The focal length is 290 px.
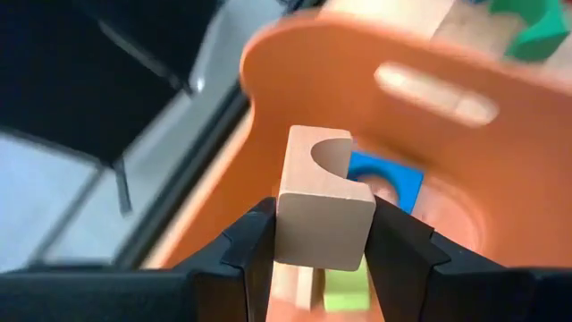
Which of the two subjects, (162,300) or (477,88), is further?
(477,88)

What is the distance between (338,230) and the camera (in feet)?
0.29

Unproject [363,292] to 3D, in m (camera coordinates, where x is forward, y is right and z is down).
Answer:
(0.185, 0.048, 0.083)

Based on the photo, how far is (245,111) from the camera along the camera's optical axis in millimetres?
279

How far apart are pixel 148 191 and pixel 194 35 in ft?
2.54

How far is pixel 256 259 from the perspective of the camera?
0.07 m

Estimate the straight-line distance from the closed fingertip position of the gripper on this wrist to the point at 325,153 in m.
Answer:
0.03

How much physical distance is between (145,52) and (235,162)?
3.941 feet

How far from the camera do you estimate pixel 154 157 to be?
52.69 inches

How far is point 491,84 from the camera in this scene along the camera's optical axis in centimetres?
11.9

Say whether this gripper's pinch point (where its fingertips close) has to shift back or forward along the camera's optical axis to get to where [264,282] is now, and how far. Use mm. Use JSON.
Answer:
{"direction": "back", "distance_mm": 27}

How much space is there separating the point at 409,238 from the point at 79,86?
1.30 metres

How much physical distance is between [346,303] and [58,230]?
5.591 feet

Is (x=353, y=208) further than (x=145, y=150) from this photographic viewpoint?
No

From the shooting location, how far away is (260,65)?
0.535 feet

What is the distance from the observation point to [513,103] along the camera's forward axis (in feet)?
0.39

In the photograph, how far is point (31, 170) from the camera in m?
1.59

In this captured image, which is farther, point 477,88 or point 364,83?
point 364,83

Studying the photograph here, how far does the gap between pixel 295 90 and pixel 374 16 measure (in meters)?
0.15

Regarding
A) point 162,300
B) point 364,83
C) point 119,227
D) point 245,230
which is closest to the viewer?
point 162,300

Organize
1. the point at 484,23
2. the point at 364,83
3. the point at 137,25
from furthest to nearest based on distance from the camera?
the point at 137,25 → the point at 484,23 → the point at 364,83

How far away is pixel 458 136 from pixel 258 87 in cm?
11.7

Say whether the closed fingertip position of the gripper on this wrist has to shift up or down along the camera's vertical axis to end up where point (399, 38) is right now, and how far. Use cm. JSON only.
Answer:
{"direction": "up", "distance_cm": 7.5}

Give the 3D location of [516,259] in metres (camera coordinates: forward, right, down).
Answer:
(0.168, 0.134, 0.056)

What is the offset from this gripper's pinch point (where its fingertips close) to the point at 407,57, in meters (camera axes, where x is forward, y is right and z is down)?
(0.025, 0.045, -0.069)

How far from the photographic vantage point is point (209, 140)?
26.9 cm

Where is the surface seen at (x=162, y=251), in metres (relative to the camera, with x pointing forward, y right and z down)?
(0.267, -0.117, 0.081)
